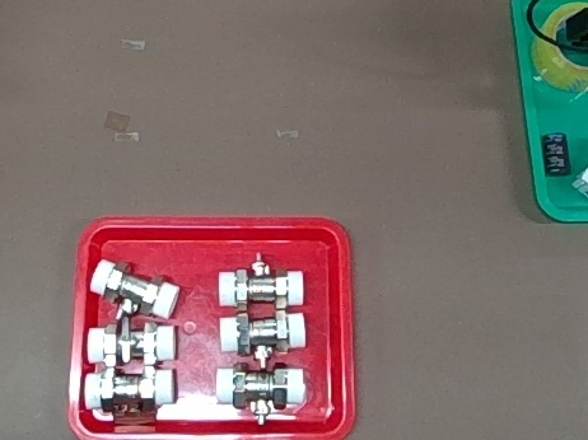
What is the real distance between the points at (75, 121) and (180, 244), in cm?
22.0
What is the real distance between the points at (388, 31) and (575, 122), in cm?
27.6
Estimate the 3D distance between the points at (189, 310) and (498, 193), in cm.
42.5
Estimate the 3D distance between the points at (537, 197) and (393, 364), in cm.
27.8
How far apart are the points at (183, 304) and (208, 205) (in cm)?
13.0
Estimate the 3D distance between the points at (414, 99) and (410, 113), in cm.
2.1
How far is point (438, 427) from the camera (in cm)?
98.8
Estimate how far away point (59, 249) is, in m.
1.05
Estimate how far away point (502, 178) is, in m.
1.08
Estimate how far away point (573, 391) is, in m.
1.00
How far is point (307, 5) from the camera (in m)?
1.17
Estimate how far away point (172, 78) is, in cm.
113.4
